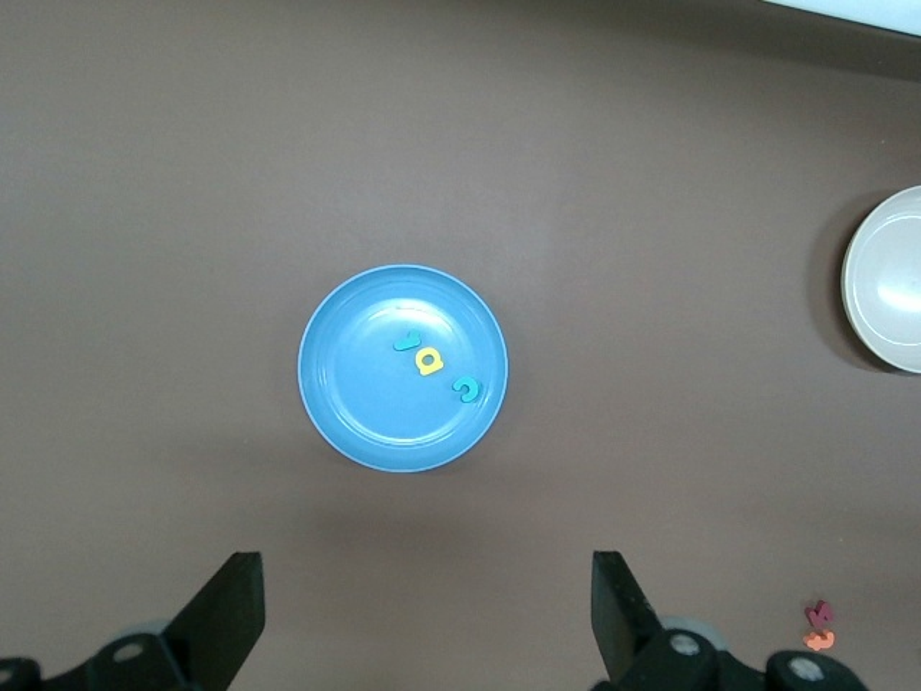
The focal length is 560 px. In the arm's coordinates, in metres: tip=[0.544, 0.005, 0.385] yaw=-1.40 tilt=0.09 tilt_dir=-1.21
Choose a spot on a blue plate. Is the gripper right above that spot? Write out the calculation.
Blue plate: at (405, 359)
Where the gripper would land: (422, 387)
Error right in the picture: about -0.015 m
Error up in the picture: about 0.028 m
Picture right, in the arm's axes = (cos(yaw), sin(yaw)) = (cos(-1.40), sin(-1.40)) = (0.170, -0.985)
Picture up, in the arm's axes = (-sin(yaw), cos(yaw)) = (0.985, 0.170)
Move = error right * picture right + error up * picture up = -0.015 * (0.170, -0.985) + 0.028 * (0.985, 0.170) = (0.025, 0.020) m
Target = tip + move = (0.544, 0.005) + (0.025, 0.020) = (0.569, 0.025) m
Length of the move = sqrt(0.025^2 + 0.020^2) = 0.032 m
Lined up (within 0.02 m)? 0.032 >= 0.02, so no
